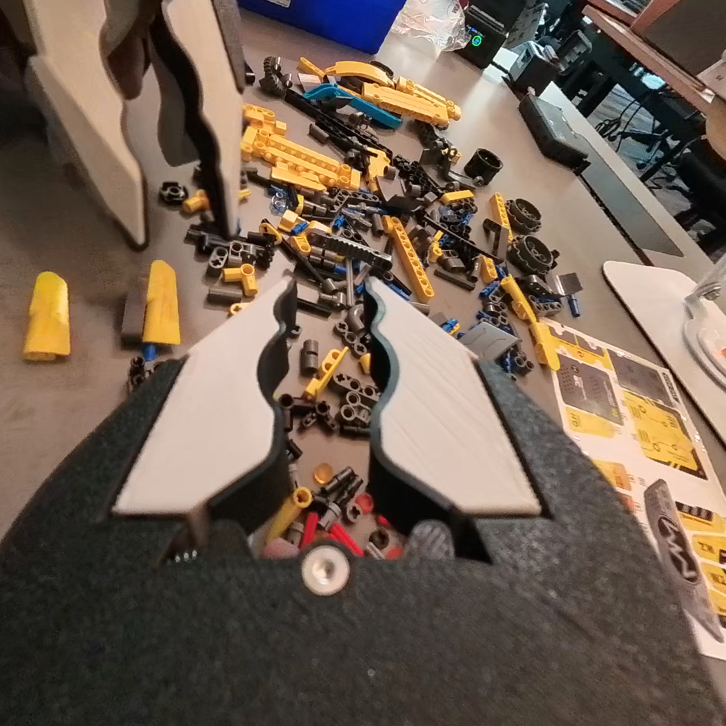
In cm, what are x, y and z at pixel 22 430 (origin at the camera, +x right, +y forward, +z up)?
(-12.1, 13.5, -2.3)

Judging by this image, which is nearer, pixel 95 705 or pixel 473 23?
pixel 95 705

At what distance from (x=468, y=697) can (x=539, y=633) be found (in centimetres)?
1.1

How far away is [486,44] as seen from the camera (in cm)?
55.6

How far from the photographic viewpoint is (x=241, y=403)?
82 millimetres

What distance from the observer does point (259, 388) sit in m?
0.087

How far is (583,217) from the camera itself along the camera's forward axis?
17.48 inches

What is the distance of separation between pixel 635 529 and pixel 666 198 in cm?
353.9

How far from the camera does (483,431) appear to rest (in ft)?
0.265

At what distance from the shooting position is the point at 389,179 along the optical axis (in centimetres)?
29.6

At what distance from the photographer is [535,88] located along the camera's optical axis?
597 mm

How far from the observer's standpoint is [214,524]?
0.205 ft

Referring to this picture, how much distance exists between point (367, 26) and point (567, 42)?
15.30 inches

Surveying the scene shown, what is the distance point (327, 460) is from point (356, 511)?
0.94 inches

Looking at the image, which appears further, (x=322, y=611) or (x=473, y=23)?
(x=473, y=23)

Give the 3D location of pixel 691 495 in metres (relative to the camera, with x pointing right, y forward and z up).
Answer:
(0.205, 0.277, -0.080)

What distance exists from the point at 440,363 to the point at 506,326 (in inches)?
7.66

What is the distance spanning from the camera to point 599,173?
55.1cm

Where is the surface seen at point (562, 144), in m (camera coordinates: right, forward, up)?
(0.244, 0.483, 0.274)

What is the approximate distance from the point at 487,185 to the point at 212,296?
1.037 feet
